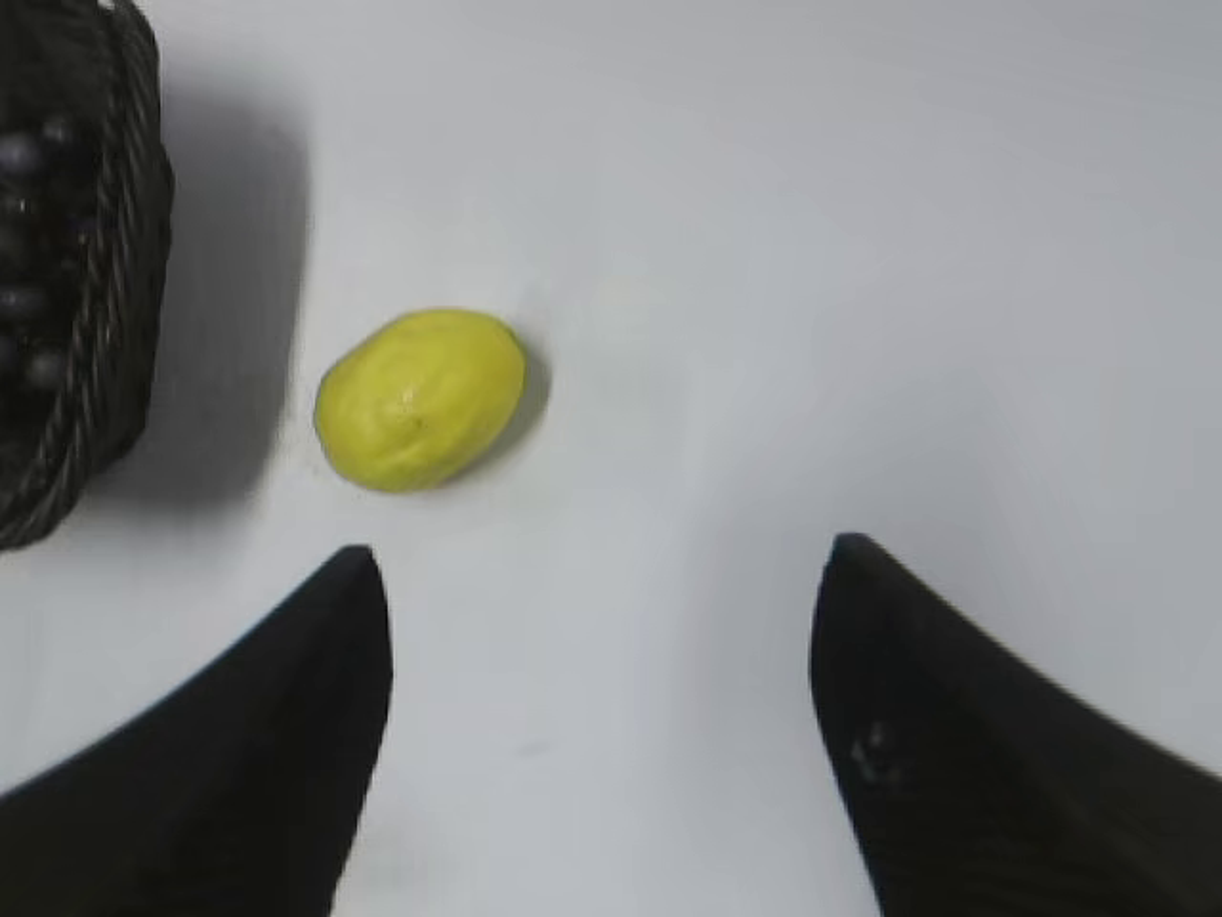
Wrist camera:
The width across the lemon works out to 8 centimetres.
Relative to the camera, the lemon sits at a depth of 32 centimetres.
